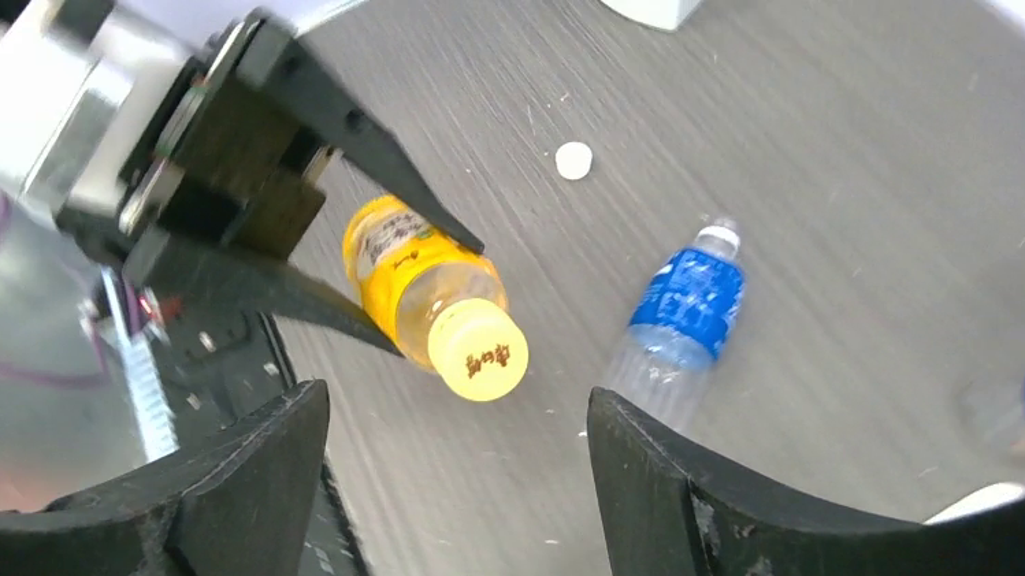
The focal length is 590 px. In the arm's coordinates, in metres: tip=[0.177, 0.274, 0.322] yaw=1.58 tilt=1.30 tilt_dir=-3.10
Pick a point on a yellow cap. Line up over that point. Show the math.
Yellow cap: at (476, 342)
Where the gripper would land: (514, 523)
Error right in the image ≈ 0.002 m
Error up in the image ≈ 0.028 m
Image right, in the arm's axes = (cos(yaw), sin(yaw)) = (cos(1.58), sin(1.58)) = (-0.009, 1.000)
Image up, in the arm's axes = (-sin(yaw), cos(yaw)) = (-1.000, -0.009)
Move = error right * image right + error up * image up = 0.002 * (-0.009, 1.000) + 0.028 * (-1.000, -0.009) = (-0.028, 0.002) m
Goal = tip + move = (0.177, 0.274) + (-0.028, 0.002) = (0.149, 0.276) m
Length of the move = sqrt((-0.028)^2 + 0.002^2) = 0.028 m
Lined up before the move (within 0.02 m)? 0.028 >= 0.02, so no
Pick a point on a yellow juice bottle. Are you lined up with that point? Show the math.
Yellow juice bottle: at (427, 283)
Where the gripper would land: (514, 523)
Error right in the image ≈ -0.018 m
Error up in the image ≈ 0.062 m
Image right, in the arm's axes = (cos(yaw), sin(yaw)) = (cos(1.58), sin(1.58)) = (-0.009, 1.000)
Image up, in the arm's axes = (-sin(yaw), cos(yaw)) = (-1.000, -0.009)
Move = error right * image right + error up * image up = -0.018 * (-0.009, 1.000) + 0.062 * (-1.000, -0.009) = (-0.062, -0.019) m
Goal = tip + move = (0.177, 0.274) + (-0.062, -0.019) = (0.115, 0.255) m
Length of the move = sqrt((-0.062)^2 + (-0.019)^2) = 0.065 m
Lined up (within 0.02 m)? 0.065 >= 0.02, so no
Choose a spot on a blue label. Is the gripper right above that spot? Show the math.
Blue label: at (690, 304)
Where the gripper would land: (514, 523)
Error right in the image ≈ 0.129 m
Error up in the image ≈ 0.137 m
Image right, in the arm's axes = (cos(yaw), sin(yaw)) = (cos(1.58), sin(1.58)) = (-0.009, 1.000)
Image up, in the arm's axes = (-sin(yaw), cos(yaw)) = (-1.000, -0.009)
Move = error right * image right + error up * image up = 0.129 * (-0.009, 1.000) + 0.137 * (-1.000, -0.009) = (-0.138, 0.128) m
Goal = tip + move = (0.177, 0.274) + (-0.138, 0.128) = (0.039, 0.402) m
Length of the move = sqrt((-0.138)^2 + 0.128^2) = 0.188 m
Lined up (within 0.02 m)? 0.188 >= 0.02, so no
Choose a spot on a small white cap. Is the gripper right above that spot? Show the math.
Small white cap: at (572, 156)
Where the gripper would land: (514, 523)
Error right in the image ≈ 0.062 m
Error up in the image ≈ 0.309 m
Image right, in the arm's axes = (cos(yaw), sin(yaw)) = (cos(1.58), sin(1.58)) = (-0.009, 1.000)
Image up, in the arm's axes = (-sin(yaw), cos(yaw)) = (-1.000, -0.009)
Move = error right * image right + error up * image up = 0.062 * (-0.009, 1.000) + 0.309 * (-1.000, -0.009) = (-0.310, 0.059) m
Goal = tip + move = (0.177, 0.274) + (-0.310, 0.059) = (-0.133, 0.333) m
Length of the move = sqrt((-0.310)^2 + 0.059^2) = 0.316 m
Lined up (within 0.02 m)? 0.316 >= 0.02, so no
